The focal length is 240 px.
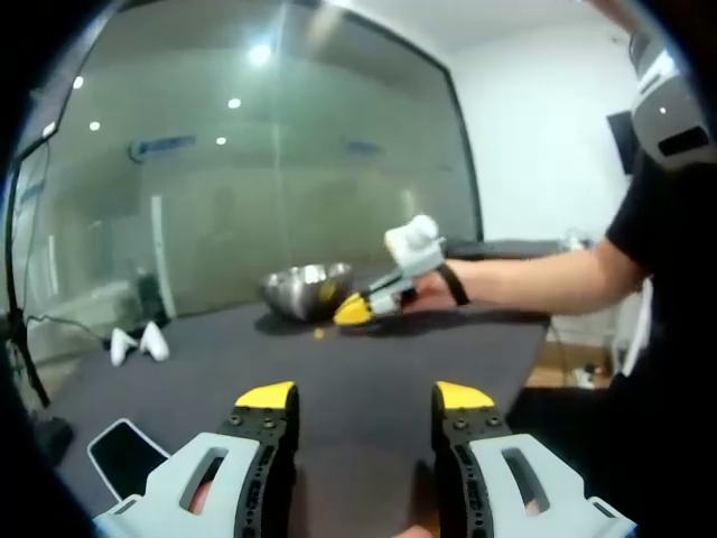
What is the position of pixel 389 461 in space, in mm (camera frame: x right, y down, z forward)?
(16, 134, 129)

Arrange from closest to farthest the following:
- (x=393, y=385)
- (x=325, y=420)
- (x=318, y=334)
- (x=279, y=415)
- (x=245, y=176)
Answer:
(x=279, y=415) < (x=325, y=420) < (x=393, y=385) < (x=318, y=334) < (x=245, y=176)

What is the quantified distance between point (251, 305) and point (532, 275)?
659 millimetres

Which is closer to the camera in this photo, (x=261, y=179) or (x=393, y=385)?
(x=393, y=385)

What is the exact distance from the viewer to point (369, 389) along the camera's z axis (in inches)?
8.78

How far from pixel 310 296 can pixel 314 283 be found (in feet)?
0.09

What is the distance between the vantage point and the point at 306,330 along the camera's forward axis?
0.40m

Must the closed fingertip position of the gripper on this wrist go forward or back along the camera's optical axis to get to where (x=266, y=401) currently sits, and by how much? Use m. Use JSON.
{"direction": "back", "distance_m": 0.041}

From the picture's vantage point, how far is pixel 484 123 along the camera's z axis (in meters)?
1.36

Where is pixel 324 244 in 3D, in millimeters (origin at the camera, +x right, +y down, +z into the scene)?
(-152, -100, 846)

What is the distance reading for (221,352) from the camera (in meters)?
0.32

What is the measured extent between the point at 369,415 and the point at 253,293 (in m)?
0.63

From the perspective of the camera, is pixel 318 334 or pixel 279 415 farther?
pixel 318 334

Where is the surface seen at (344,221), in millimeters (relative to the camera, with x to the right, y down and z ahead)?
(-84, -196, 891)

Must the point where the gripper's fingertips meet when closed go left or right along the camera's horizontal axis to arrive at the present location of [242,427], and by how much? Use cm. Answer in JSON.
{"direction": "left", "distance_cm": 4.2}

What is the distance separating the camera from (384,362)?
27.2cm

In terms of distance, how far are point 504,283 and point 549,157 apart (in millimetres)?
1527

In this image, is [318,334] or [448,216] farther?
[448,216]

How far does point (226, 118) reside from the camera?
0.55 meters

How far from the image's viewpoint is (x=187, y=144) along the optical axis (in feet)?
1.60

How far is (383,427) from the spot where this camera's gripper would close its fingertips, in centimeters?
9.0

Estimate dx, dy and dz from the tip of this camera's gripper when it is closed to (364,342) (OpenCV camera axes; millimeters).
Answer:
(0, 50, 210)

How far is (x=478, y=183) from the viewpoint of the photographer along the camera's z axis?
1543 millimetres

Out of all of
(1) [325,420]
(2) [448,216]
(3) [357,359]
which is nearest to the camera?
(1) [325,420]

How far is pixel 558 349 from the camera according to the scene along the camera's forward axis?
1187 millimetres

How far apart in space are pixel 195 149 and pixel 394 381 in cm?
78.8

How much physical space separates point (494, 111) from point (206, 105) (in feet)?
5.84
